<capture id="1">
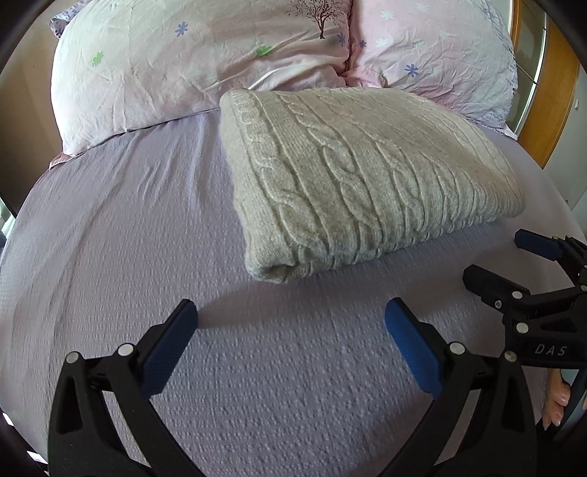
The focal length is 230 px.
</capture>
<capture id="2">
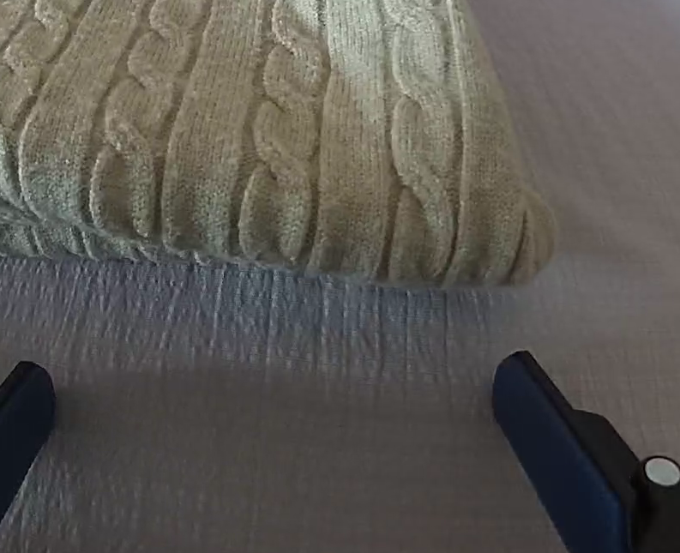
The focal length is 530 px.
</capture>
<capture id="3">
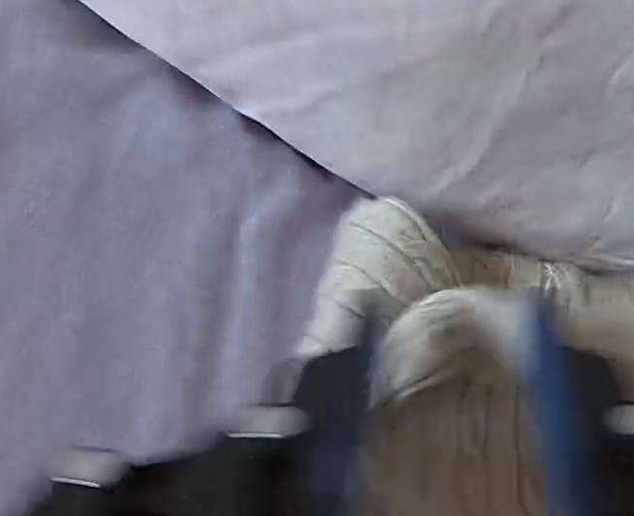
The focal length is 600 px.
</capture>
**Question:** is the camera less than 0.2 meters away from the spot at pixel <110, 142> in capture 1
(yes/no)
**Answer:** No

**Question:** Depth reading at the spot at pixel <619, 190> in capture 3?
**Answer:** 0.193 meters

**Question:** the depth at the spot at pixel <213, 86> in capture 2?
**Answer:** 0.097 meters

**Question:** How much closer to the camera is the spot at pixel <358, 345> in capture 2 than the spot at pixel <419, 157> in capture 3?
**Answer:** 0.064 meters

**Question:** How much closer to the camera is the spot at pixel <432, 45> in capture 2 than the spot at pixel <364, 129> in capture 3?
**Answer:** 0.081 meters

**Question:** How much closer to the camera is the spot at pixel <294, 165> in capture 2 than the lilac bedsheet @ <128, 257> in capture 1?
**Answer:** 0.035 meters

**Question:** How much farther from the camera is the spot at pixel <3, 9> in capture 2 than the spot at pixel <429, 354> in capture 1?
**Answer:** 0.034 meters

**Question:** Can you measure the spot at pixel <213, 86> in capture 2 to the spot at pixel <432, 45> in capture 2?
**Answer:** 0.048 meters

